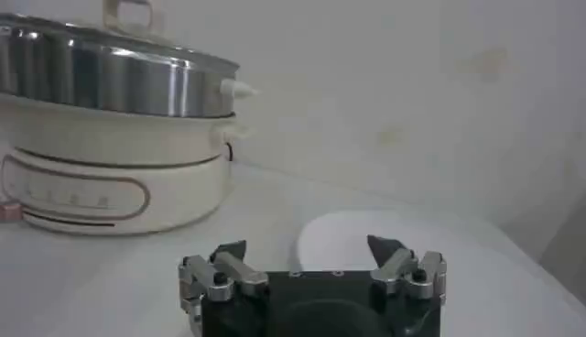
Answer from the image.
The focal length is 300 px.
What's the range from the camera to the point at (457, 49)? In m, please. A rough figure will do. About 0.60 meters.
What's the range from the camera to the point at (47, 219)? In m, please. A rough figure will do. About 0.34 meters.
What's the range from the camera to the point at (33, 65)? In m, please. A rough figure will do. About 0.29 meters.
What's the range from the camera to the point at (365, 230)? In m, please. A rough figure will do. About 0.47 meters.
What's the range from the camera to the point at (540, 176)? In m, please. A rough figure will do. About 0.62 meters.
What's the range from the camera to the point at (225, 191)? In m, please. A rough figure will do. About 0.57 meters.
